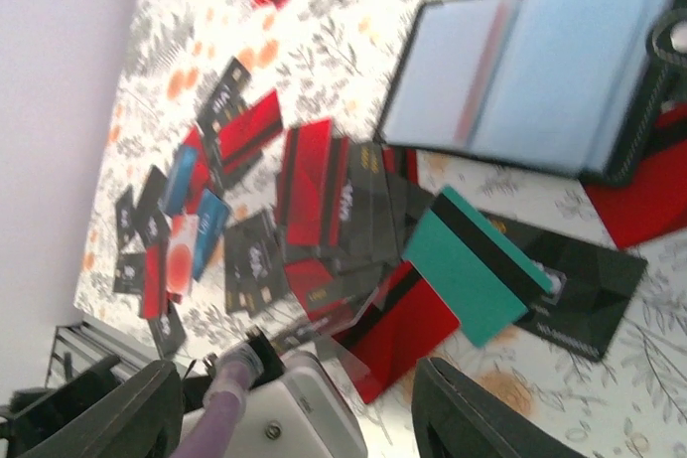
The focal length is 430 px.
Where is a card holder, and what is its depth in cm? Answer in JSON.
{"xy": [532, 91], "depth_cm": 22.8}
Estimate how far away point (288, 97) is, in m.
0.390
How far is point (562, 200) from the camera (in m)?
0.219
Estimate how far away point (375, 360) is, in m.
0.278
